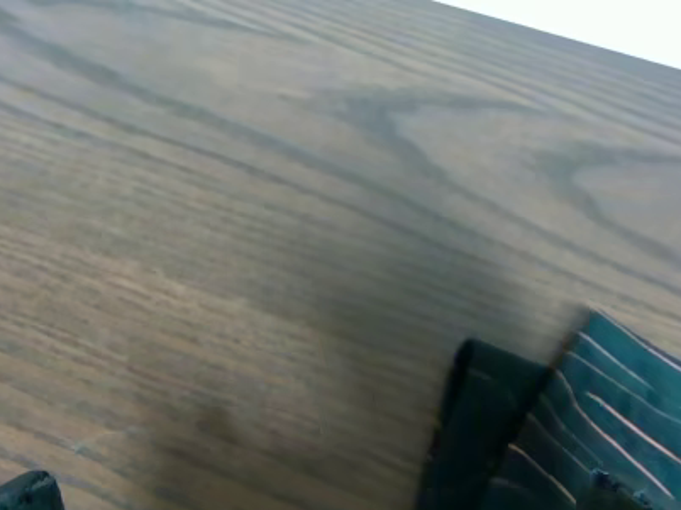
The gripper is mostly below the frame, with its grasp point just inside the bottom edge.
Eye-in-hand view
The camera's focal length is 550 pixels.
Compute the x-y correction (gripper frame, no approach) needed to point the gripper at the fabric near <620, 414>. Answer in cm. 9.8 to the right, 3.8 down
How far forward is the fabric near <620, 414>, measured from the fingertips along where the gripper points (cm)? 7.4
